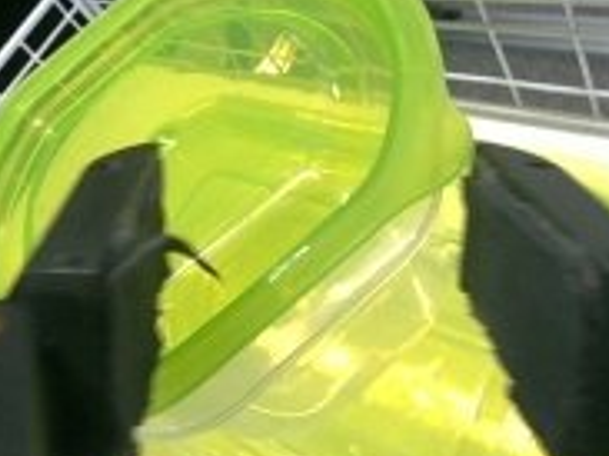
Q1. What depth does the camera see the surface at [484, 274] at, in cm?
A1. 9.6 cm.

Q2. distance from camera to the surface at [61, 297], in cm?
A2. 7.4 cm.

Q3. How long would a straight line from the surface at [544, 211] to the surface at [547, 181] be, in cm?
A3. 0.9 cm.

Q4. How far is the surface at [91, 414] from where the picture was taken, in cm?
A4. 7.7 cm.

